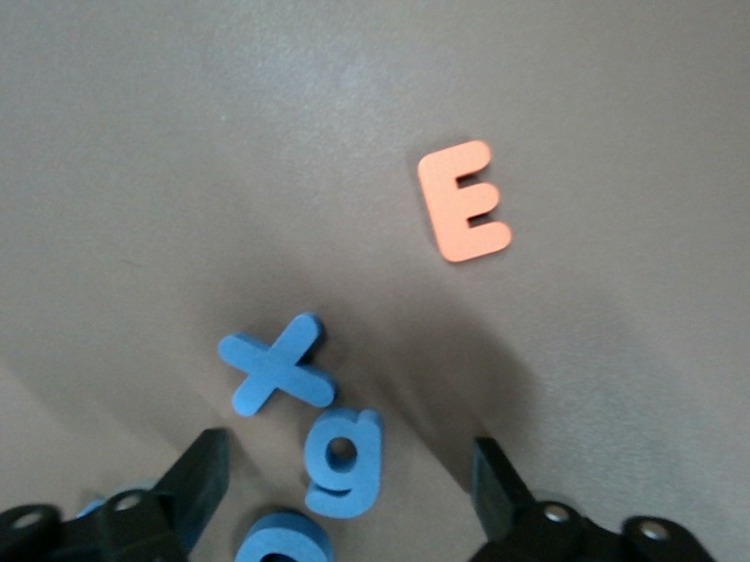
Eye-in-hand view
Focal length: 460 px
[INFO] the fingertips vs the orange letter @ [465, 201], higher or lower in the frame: lower
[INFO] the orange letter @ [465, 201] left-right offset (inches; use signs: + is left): -1.4
